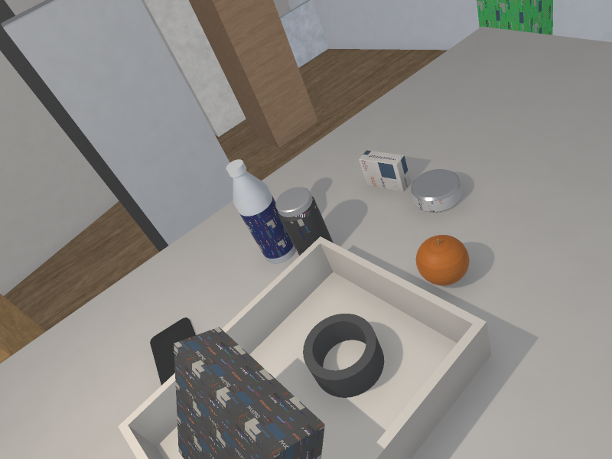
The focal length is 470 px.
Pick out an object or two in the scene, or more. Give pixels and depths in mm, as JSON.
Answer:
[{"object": "can", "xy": [436, 190], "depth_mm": 815}, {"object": "box", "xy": [237, 405], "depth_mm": 473}, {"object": "jar", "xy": [301, 218], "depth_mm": 760}]

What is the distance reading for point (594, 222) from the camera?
0.70m

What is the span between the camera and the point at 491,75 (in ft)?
3.55

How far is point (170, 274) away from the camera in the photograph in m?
0.96

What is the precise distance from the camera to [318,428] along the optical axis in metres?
0.45

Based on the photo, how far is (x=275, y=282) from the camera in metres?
0.73

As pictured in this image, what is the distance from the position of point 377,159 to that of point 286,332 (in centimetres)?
36.5

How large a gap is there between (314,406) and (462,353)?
0.706 ft

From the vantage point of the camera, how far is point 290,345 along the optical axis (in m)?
0.72

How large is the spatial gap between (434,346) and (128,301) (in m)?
0.60

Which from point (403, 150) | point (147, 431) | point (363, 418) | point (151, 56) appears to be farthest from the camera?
point (151, 56)

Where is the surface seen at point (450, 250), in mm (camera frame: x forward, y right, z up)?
(669, 206, -30)

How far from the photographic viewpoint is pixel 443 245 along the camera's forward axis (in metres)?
0.68

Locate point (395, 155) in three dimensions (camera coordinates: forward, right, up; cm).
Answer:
(87.2, 16.7, 13.7)

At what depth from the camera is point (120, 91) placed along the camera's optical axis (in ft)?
5.54

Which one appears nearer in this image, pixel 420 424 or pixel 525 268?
pixel 420 424

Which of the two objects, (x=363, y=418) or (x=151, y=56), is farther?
(x=151, y=56)

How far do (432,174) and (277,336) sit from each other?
39.6cm
